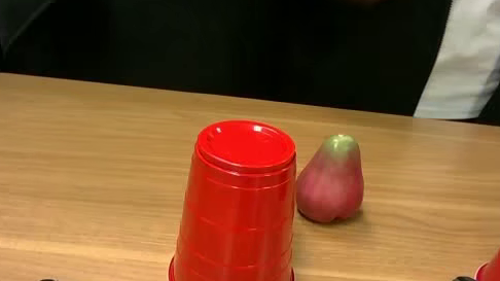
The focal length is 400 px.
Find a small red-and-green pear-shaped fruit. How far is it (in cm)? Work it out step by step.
Location: (331, 182)
Edge pixels: (330, 137), (330, 220)
Apparent span = 220 − 137 = 83 px
Real span ≈ 7.4 cm
Distance = focal length × real span / apparent span = 400 × 7.4 / 83 = 35.7 cm
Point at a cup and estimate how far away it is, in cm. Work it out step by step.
Location: (230, 273)
Edge pixels: (181, 221), (291, 223)
Apparent span = √((291 − 181)² + (223 − 221)²) = 110 px
Real span ≈ 7.0 cm
Distance = focal length × real span / apparent span = 400 × 7.0 / 110 = 25.5 cm
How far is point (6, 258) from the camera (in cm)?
29.2
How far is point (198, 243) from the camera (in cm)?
25.0
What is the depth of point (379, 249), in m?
0.346
